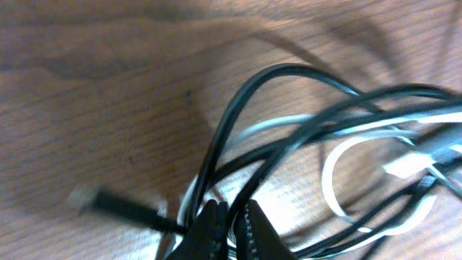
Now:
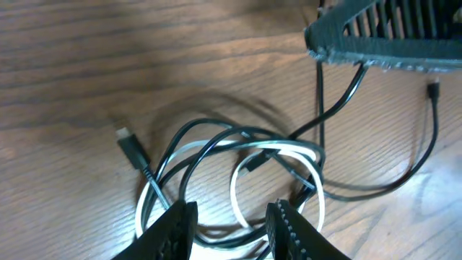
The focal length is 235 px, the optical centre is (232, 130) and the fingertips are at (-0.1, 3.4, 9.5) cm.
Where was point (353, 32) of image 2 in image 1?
out of view
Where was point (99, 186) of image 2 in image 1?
[103, 177]
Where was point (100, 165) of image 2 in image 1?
[103, 144]
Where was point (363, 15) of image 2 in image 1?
out of view
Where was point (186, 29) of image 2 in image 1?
out of view
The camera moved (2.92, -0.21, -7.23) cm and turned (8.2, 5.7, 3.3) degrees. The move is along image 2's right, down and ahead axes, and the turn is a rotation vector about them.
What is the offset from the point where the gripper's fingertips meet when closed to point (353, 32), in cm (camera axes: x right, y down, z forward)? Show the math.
Same point in image 1: out of view, so can't triangulate
Depth by eye ≈ 11.4 cm
Right of the camera = (x - centre x) · depth / focal length = (353 - 232) · 11.4 / 235 = 5.9 cm
Down from the camera = (y - centre y) · depth / focal length = (32 - 130) · 11.4 / 235 = -4.8 cm
Offset = (right, down, depth) - fingertips = (5.9, -4.8, 11.4) - (-0.1, 3.4, 9.5) = (6.0, -8.2, 1.9) cm
Between the fingers? no
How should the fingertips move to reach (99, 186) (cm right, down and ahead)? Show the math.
Same point in image 1: (103, 177)
Lens distortion: small
With the camera's turn undone = (103, 177) rotated by (-8.2, -5.7, -3.3) degrees = (68, 227)
Disparity in y = 227 - 186 = 41 px
Pixels from centre = 227 - 130 = 97 px
Depth = (focal length · move down - pixels from centre · move ahead) / disparity = (235 · (-0.21) - 97 · (-7.23)) / 41 = (-49.35 - (-701.31)) / 41 = 651.96 / 41 = 15.9 cm
Right of the camera ≈ -9.1 cm
Down from the camera ≈ 3.9 cm
Offset = (right, down, depth) - fingertips = (-9.1, 3.9, 15.9) - (-0.1, 3.4, 9.5) = (-9.0, 0.5, 6.4) cm
Between the fingers? no
